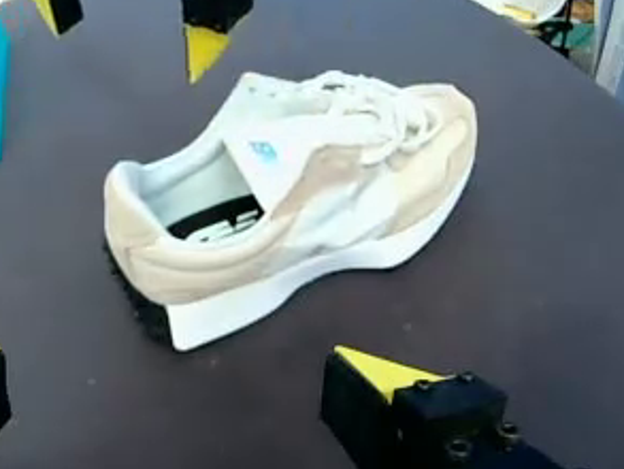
Depth reading at point column 512, row 62? In inches, please.
17.9 in
Which has the larger distance to the camera, point column 216, row 220 or point column 211, row 73?
point column 211, row 73
How long would a straight line from point column 81, row 367 to point column 371, row 133 be? In inches, please.
9.5 in
